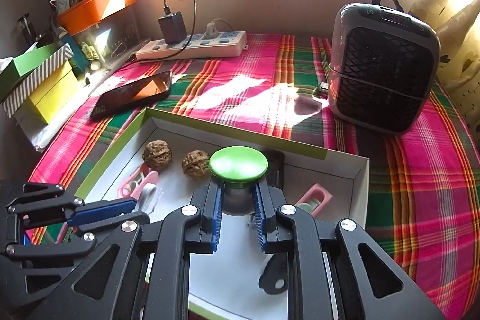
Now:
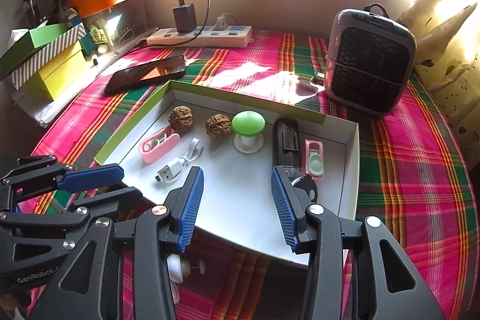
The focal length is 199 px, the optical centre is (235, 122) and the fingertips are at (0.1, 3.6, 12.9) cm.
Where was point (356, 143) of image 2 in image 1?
[365, 186]
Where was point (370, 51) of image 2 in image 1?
[383, 58]
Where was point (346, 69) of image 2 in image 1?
[354, 82]
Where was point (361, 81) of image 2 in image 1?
[372, 96]
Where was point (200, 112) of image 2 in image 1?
[181, 143]
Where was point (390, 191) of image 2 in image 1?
[403, 234]
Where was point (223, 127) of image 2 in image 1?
[200, 167]
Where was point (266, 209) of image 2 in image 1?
[249, 267]
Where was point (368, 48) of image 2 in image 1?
[380, 53]
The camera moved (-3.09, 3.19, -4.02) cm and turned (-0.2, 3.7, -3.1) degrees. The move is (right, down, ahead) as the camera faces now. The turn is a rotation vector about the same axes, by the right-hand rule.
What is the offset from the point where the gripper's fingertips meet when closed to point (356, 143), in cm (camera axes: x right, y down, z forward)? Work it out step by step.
Same point in image 1: (365, 186)
Lens distortion: too large to triangulate
Estimated depth ≈ 16.5 cm
Right of the camera ≈ 11.7 cm
Down from the camera ≈ 2.1 cm
Offset = (right, down, depth) − fingertips = (11.7, 2.1, 16.5) − (0.1, 3.6, 12.9) = (11.6, -1.5, 3.6) cm
If I closed now, would that point be between the fingertips? no
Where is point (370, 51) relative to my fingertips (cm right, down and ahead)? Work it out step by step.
Same point in image 1: (383, 58)
Lens distortion: too large to triangulate
Estimated depth ≈ 18.2 cm
Right of the camera ≈ 15.8 cm
Down from the camera ≈ -8.2 cm
Offset = (right, down, depth) − fingertips = (15.8, -8.2, 18.2) − (0.1, 3.6, 12.9) = (15.7, -11.8, 5.3) cm
If I closed now, would that point be between the fingertips? no
